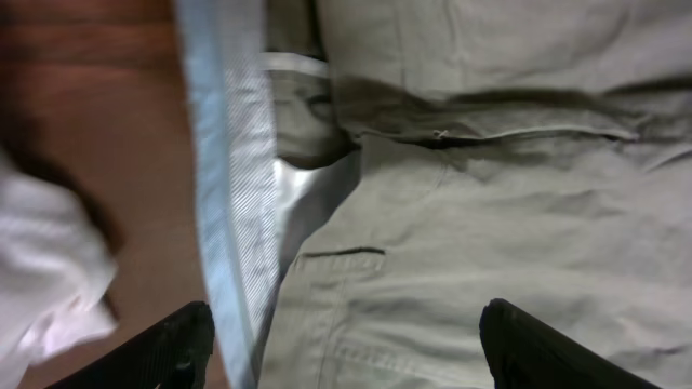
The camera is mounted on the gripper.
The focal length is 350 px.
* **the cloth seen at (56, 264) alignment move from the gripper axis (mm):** left 125, down 20
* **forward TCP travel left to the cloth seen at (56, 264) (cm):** 5
